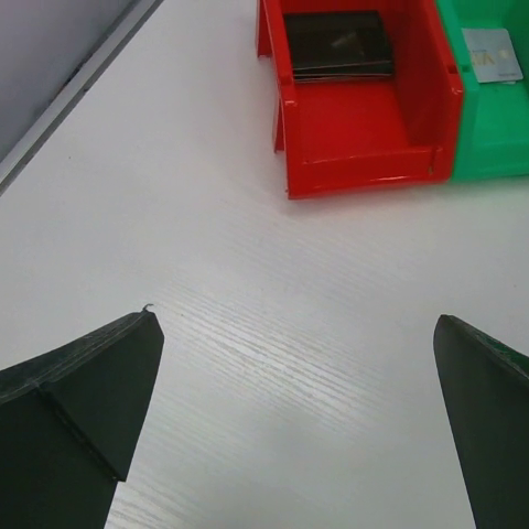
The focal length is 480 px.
What forward distance along the approach axis separates the fingertips from the red bin near column 364, row 131 in m? Number only.
0.242
The red bin near column 364, row 131 left of the gripper? Write 1 for yes and 0 for no.
0
